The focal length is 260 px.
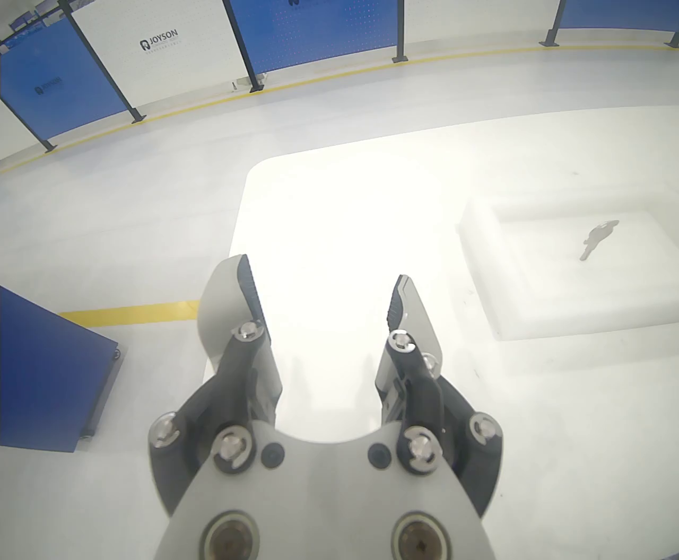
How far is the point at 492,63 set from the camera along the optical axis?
2.085 m

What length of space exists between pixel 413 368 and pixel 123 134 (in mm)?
3804

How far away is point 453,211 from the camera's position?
34.5cm

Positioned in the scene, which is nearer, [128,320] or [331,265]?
[331,265]

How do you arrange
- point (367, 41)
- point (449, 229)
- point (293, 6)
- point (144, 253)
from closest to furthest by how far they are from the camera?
point (449, 229) → point (144, 253) → point (293, 6) → point (367, 41)

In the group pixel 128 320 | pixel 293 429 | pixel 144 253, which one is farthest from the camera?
pixel 144 253

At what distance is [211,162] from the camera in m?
1.936

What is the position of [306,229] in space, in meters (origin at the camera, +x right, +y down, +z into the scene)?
(-0.033, -0.075, 0.374)

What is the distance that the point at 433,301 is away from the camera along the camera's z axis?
27.9cm

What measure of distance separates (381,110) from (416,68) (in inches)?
32.53

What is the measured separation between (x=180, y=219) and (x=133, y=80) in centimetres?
220.4

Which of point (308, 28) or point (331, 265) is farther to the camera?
point (308, 28)

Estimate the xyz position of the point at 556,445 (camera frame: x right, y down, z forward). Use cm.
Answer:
(18.5, 13.5, 19.1)

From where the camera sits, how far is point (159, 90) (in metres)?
2.573

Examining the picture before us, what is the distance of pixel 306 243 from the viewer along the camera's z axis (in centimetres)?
35.8

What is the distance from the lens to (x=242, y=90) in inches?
103.29

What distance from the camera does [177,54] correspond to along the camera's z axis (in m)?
2.349

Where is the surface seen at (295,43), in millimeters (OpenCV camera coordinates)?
(-326, -2285, 2323)

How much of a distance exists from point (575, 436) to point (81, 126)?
14.595 feet

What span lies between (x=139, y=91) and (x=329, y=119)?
89.37 inches

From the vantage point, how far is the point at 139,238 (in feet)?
5.211

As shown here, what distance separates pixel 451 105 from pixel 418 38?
44.45 inches

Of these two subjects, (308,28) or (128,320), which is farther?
(308,28)
